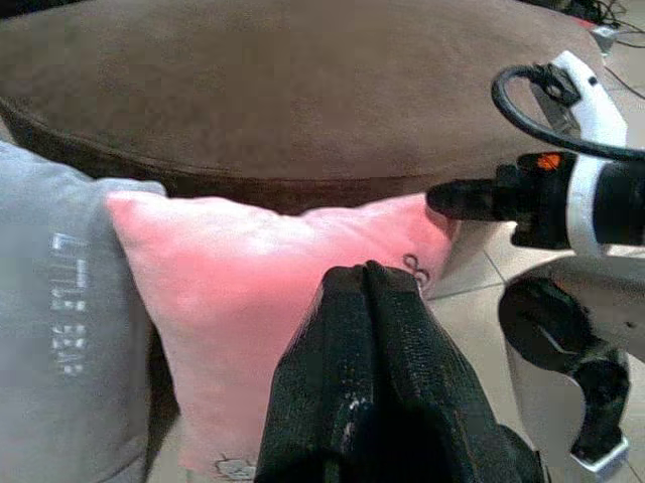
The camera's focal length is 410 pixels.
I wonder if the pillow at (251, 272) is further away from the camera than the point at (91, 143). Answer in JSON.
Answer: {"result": false}
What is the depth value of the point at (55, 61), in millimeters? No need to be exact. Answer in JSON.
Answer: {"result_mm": 356}
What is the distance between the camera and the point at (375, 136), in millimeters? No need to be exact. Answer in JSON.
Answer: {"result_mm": 344}
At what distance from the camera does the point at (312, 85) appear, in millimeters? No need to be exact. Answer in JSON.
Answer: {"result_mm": 348}
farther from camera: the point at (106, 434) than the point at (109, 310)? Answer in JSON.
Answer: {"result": true}
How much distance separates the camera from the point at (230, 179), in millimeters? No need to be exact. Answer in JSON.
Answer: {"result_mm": 334}
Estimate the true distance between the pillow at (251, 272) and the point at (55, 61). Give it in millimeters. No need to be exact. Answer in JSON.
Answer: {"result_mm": 271}
